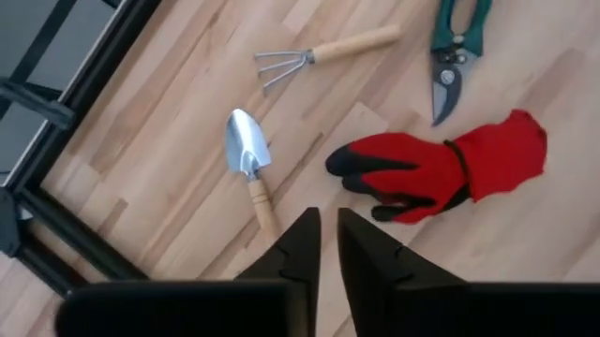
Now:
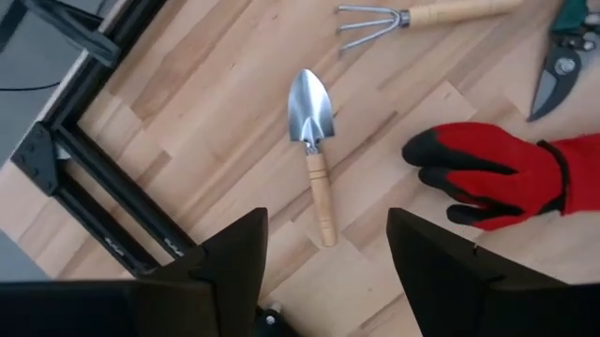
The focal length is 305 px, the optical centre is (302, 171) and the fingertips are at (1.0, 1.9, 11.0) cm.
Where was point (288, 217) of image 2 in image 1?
[241, 245]
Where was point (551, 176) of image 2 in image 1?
[452, 167]
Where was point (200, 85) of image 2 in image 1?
[150, 135]
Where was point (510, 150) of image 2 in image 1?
[416, 151]
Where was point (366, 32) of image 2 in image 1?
[281, 71]
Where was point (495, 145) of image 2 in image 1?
[402, 149]
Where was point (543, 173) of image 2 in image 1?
[445, 166]
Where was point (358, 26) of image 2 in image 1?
[273, 68]
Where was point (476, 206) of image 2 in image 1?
[400, 204]
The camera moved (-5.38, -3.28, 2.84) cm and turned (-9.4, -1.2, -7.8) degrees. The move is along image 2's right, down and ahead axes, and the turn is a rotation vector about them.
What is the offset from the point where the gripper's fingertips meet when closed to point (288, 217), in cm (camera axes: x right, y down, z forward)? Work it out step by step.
Match in image 1: (241, 245)
Lens distortion: small
With the camera's turn undone = (241, 245) rotated by (9.4, 1.2, 7.8) degrees = (243, 185)
Parallax in x = 243 - 288 = -45 px
Pixels from centre = 243 - 302 = -59 px
Depth = (focal length * move right - pixels from centre * move ahead) / parallax = (305 * (-5.38) - (-59) * 2.84) / (-45) = (-1640.9 - (-167.56)) / (-45) = -1473.34 / (-45) = 32.7 cm
Right of the camera = (x - centre x) * depth / focal length = (288 - 302) * 32.7 / 305 = -1.5 cm
Down from the camera = (y - centre y) * depth / focal length = (217 - 171) * 32.7 / 305 = 4.9 cm
From the fingertips = (right, down, depth) - fingertips = (-1.5, 4.9, 32.7) - (1.0, 1.9, 11.0) = (-2.5, 3.0, 21.7) cm
Would closing now pinch that exact spot? no
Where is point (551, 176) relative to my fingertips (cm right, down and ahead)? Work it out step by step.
Match in image 1: (452, 167)
Lens distortion: small
With the camera's turn undone = (452, 167) rotated by (9.4, 1.2, 7.8) degrees = (464, 138)
Parallax in x = 464 - 551 = -87 px
Pixels from centre = 464 - 302 = 162 px
Depth = (focal length * move right - pixels from centre * move ahead) / parallax = (305 * (-5.38) - 162 * 2.84) / (-87) = (-1640.9 - 460.08) / (-87) = -2100.98 / (-87) = 24.1 cm
Right of the camera: about 20.0 cm
Down from the camera: about 0.4 cm
From the fingertips = (right, down, depth) - fingertips = (20.0, 0.4, 24.1) - (1.0, 1.9, 11.0) = (19.0, -1.5, 13.1) cm
Would closing now pinch that exact spot? no
